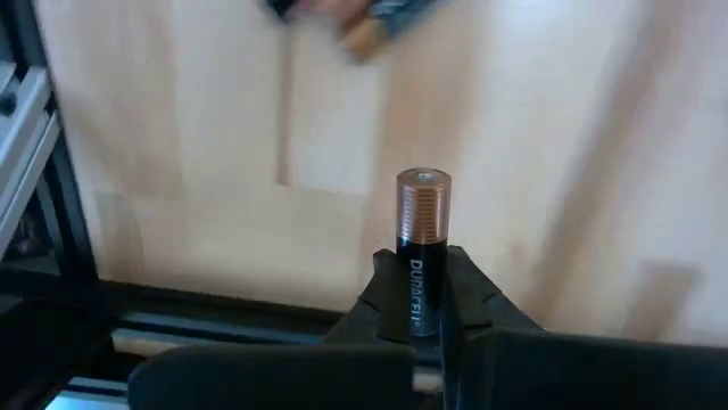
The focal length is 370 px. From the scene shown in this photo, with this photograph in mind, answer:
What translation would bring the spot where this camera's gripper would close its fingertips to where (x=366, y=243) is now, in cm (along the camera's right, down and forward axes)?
(-1.1, -0.2, 7.5)

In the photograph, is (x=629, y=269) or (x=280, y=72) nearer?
(x=280, y=72)

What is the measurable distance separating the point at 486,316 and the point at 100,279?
0.698 ft

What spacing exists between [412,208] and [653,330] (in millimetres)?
192

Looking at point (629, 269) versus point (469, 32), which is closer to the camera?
point (469, 32)

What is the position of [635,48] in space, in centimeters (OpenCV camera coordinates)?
(10.4, -6.3, 14.3)

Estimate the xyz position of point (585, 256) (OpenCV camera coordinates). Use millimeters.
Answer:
(107, 23, 183)

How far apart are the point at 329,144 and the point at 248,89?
0.133 ft

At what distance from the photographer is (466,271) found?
0.090 meters

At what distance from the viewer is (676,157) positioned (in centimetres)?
16.0

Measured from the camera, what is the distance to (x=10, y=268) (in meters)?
0.180

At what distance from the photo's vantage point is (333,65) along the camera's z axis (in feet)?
0.493

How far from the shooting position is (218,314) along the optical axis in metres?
0.191

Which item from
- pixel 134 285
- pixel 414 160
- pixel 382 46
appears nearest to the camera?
pixel 382 46

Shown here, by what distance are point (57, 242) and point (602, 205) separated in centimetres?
26.5

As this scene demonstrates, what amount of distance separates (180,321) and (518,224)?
175 millimetres

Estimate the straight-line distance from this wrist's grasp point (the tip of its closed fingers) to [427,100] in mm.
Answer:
79

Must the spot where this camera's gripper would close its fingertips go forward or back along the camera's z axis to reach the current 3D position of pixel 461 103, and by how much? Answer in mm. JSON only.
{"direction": "forward", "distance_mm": 45}

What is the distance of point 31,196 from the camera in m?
0.172

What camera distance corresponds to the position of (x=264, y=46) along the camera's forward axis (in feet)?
0.486

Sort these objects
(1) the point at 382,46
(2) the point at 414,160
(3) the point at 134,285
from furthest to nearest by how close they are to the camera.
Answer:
(3) the point at 134,285 → (2) the point at 414,160 → (1) the point at 382,46

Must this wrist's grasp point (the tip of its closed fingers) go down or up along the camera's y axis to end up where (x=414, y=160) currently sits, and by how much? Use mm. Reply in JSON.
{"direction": "up", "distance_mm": 40}

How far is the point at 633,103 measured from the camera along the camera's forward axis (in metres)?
0.152

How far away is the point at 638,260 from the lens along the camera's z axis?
182 mm

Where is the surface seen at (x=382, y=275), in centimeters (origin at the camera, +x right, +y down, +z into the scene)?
(0.3, 1.6, 9.0)

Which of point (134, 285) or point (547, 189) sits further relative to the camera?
point (134, 285)

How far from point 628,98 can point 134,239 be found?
9.35 inches
